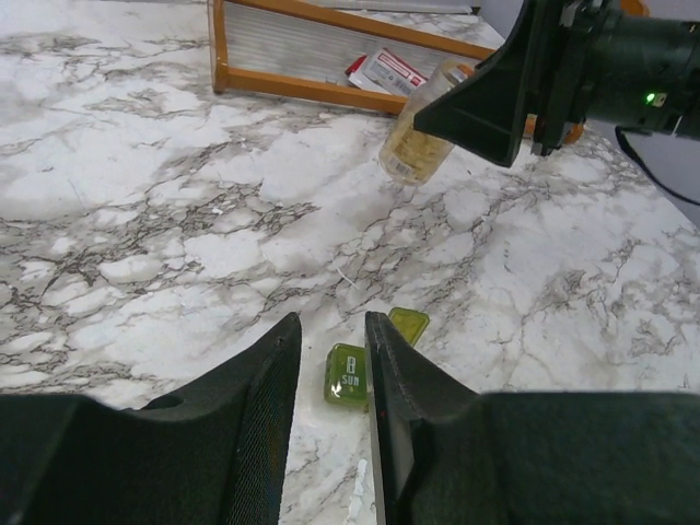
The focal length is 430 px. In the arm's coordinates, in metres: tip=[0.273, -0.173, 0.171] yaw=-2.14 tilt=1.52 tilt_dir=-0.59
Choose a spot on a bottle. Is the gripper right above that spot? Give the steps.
Bottle: pixel (411, 155)
Where the gripper would land: (263, 440)
Gap right in the picture ~ 0.080 m
Gap up in the picture ~ 0.200 m
Picture right, in the arm's axes = (cos(yaw), sin(yaw)) = (cos(-2.14), sin(-2.14)) = (-0.539, -0.842)
Picture up, in the arm's axes = (-sin(yaw), cos(yaw)) = (0.842, -0.539)
Move = gap right * picture right + gap up * picture up = 0.080 * (-0.539, -0.842) + 0.200 * (0.842, -0.539) = (0.125, -0.175) m
New position = tip + move = (0.273, -0.173) + (0.125, -0.175) = (0.398, -0.348) m
Distance to move = sqrt(0.125**2 + (-0.175)**2) = 0.215 m
Lined up (within 0.02 m)? 0.215 >= 0.02, so no
